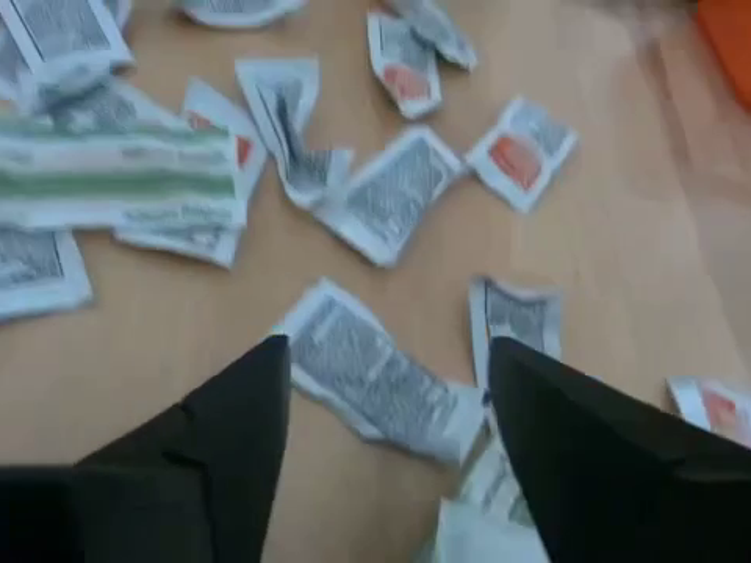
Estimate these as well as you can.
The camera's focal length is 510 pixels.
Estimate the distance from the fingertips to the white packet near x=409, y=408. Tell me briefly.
approx 39 millimeters

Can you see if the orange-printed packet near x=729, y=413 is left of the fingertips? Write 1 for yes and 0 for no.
0

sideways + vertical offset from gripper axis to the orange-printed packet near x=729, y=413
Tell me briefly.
It's 129 millimeters to the right and 50 millimeters down.

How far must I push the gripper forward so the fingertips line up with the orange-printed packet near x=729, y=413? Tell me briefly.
Approx. 56 millimeters.

